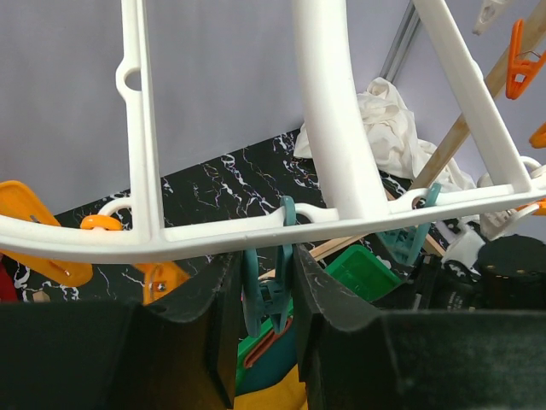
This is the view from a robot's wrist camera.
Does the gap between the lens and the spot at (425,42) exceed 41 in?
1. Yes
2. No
2.
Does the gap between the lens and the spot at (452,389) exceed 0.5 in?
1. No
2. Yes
2.
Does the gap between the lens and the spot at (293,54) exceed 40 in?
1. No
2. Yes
1.
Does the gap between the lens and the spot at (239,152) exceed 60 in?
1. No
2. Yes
1.
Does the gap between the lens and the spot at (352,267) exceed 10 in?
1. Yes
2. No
1.
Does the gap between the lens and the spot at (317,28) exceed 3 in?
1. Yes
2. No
1.
